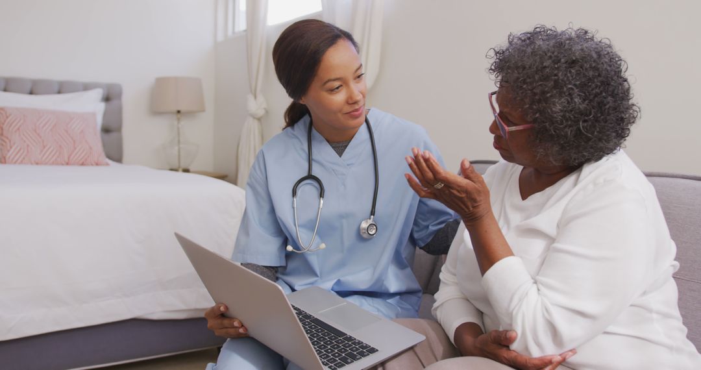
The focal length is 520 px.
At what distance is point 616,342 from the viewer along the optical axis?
788 millimetres

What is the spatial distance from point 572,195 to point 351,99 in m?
0.60

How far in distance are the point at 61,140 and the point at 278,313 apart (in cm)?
263

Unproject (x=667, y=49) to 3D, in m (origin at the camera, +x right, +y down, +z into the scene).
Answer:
(0.96, -0.41, 1.57)

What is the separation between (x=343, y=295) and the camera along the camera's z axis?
49.9 inches

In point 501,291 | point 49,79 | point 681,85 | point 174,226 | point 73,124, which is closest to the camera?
point 501,291

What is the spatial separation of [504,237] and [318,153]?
1.98ft

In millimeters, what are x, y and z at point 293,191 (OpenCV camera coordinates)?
(-140, 15, 1281)

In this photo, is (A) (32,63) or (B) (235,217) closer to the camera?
(B) (235,217)

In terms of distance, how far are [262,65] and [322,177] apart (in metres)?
2.50

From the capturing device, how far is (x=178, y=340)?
76.2 inches

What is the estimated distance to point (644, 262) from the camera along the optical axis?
0.74 meters

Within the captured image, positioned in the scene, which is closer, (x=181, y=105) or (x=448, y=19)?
(x=448, y=19)

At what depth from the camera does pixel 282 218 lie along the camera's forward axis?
128cm

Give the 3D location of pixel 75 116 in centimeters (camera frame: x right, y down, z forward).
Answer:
(-162, -40, 305)

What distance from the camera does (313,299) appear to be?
1138mm

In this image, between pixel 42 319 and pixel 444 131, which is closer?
pixel 42 319

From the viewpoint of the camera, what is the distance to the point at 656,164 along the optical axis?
163cm

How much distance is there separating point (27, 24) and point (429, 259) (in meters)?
3.29

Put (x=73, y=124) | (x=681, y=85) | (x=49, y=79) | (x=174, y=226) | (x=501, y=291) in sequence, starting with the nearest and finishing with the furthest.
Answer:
(x=501, y=291) < (x=681, y=85) < (x=174, y=226) < (x=73, y=124) < (x=49, y=79)

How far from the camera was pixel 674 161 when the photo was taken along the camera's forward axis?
5.17 ft

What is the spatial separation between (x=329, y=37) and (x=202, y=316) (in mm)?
1215

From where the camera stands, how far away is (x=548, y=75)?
0.82 m
